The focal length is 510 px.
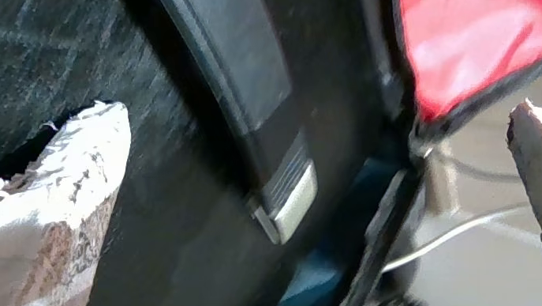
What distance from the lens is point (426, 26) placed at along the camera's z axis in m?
0.240

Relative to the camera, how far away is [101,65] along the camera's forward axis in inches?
4.56

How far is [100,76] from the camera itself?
11.7 centimetres

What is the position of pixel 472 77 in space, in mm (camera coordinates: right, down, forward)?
(102, -38, 256)

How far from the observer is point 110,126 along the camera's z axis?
0.109m

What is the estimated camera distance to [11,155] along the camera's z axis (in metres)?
0.109

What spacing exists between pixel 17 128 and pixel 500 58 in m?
0.229

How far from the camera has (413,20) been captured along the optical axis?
0.236 m

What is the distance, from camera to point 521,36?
0.254 metres

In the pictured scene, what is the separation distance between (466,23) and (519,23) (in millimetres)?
29

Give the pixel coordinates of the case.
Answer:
[7,5]

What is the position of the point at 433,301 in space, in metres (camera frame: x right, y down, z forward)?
(0.216, 0.197, 0.673)

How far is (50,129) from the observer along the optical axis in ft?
0.364

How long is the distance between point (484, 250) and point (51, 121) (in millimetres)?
683
